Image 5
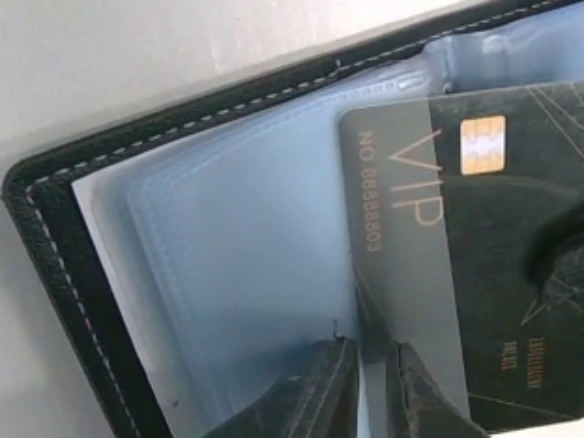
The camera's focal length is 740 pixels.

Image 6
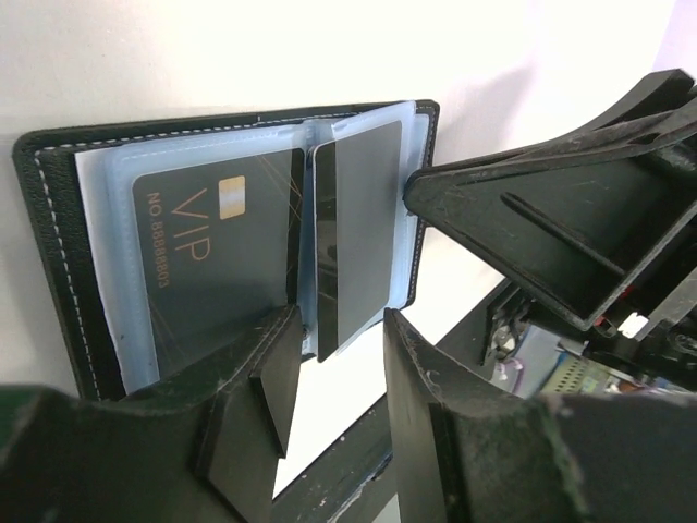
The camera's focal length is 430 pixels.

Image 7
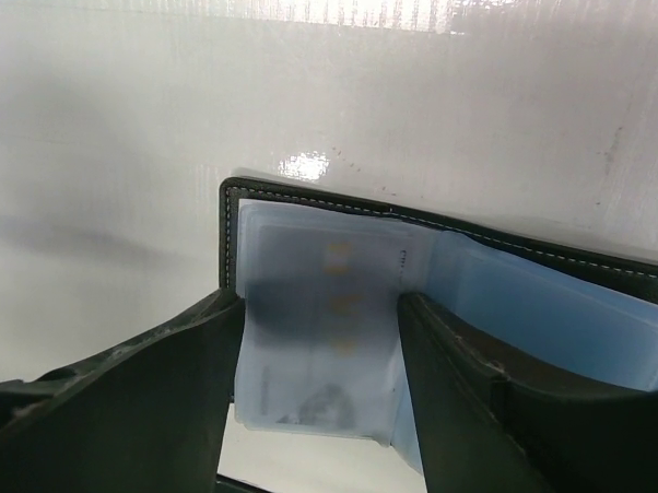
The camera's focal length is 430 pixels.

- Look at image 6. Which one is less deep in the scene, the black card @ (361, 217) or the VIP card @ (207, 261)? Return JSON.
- {"value": "VIP card"}
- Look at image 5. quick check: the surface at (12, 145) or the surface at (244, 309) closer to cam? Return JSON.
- {"value": "surface at (12, 145)"}
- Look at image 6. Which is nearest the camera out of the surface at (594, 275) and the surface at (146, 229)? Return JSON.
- {"value": "surface at (146, 229)"}
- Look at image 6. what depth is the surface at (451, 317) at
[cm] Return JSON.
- {"value_cm": 30.5}
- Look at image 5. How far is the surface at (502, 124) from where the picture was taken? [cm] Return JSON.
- {"value_cm": 13.6}
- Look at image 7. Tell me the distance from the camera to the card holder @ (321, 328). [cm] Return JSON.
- {"value_cm": 15.3}
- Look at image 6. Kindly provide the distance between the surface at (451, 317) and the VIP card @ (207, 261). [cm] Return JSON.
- {"value_cm": 22.1}
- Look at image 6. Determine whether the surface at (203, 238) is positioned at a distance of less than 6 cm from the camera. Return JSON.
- {"value": false}
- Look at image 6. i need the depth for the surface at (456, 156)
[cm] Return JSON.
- {"value_cm": 22.2}
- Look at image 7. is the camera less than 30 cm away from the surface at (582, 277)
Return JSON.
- {"value": true}
